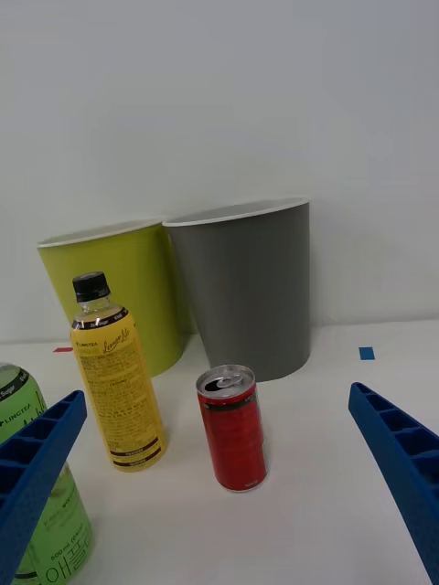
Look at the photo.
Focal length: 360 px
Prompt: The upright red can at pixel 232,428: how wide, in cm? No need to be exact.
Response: About 5 centimeters

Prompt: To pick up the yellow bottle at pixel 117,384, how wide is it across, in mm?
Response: About 61 millimeters

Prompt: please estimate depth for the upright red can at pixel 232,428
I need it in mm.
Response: About 299 millimeters

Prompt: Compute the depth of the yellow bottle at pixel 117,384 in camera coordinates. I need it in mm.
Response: About 338 millimeters

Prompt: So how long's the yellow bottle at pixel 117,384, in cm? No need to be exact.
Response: About 21 centimeters

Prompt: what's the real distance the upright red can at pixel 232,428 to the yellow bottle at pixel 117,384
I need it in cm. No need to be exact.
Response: About 12 centimeters

